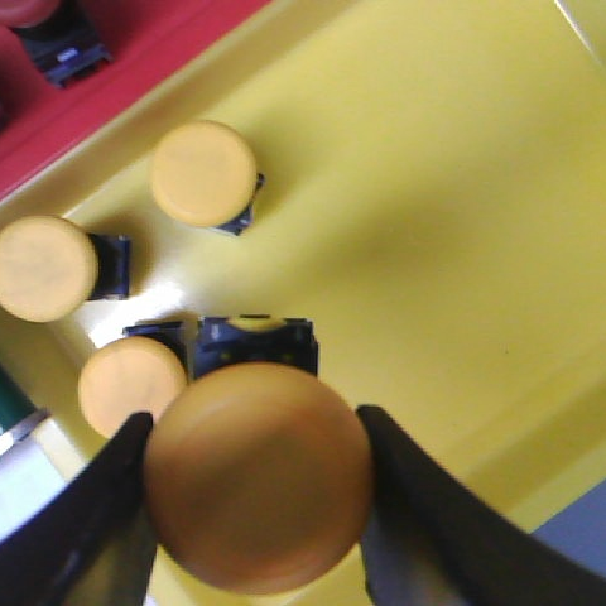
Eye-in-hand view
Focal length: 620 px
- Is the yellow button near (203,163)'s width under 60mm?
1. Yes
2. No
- 1. Yes
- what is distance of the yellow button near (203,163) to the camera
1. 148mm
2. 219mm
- 2. 219mm
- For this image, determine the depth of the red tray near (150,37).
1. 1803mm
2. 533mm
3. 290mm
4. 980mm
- 3. 290mm
